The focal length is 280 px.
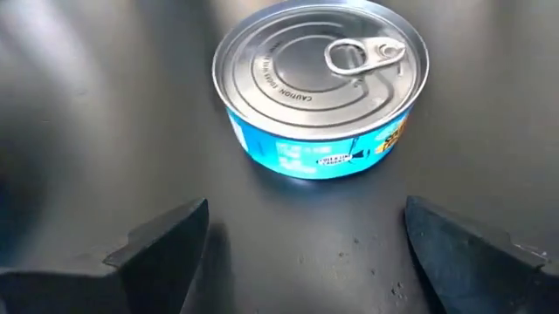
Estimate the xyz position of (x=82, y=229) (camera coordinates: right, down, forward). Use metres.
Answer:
(-0.084, 0.030, 0.118)

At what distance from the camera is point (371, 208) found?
0.365ft

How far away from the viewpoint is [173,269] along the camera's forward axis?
0.078 metres

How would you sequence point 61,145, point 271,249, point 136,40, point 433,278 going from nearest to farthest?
point 433,278
point 271,249
point 61,145
point 136,40

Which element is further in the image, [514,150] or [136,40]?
[136,40]

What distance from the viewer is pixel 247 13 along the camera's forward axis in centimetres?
18.0

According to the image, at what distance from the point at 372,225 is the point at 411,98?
0.161 feet

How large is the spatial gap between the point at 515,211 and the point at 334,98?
81 millimetres

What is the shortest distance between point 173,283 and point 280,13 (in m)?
0.111

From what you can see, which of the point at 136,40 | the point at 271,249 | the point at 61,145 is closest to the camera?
the point at 271,249

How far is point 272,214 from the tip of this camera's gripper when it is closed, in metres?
0.015

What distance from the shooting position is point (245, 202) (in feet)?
0.385

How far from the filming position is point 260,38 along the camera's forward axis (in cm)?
11.8

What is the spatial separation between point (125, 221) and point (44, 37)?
0.518 ft

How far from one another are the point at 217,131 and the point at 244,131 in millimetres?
32

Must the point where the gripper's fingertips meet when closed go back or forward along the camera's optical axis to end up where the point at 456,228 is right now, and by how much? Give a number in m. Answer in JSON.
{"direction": "back", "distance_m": 0.031}

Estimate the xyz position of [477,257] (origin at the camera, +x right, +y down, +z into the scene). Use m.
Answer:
(0.050, 0.025, 0.071)

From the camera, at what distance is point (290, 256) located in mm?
105

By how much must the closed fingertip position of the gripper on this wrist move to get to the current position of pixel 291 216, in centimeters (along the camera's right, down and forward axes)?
(-0.6, 0.4, 0.3)

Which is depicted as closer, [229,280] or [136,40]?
[229,280]

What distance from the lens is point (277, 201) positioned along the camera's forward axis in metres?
0.116

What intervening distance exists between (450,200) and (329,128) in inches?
2.27

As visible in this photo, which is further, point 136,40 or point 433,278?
point 136,40

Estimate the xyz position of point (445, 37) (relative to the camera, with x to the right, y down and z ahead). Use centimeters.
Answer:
(9.0, -6.8, 15.4)

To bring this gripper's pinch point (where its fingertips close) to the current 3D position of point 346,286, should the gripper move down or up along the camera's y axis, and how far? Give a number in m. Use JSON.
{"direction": "down", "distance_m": 0.026}

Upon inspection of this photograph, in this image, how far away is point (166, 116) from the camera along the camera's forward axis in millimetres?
143

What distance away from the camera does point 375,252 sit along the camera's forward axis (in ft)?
0.340
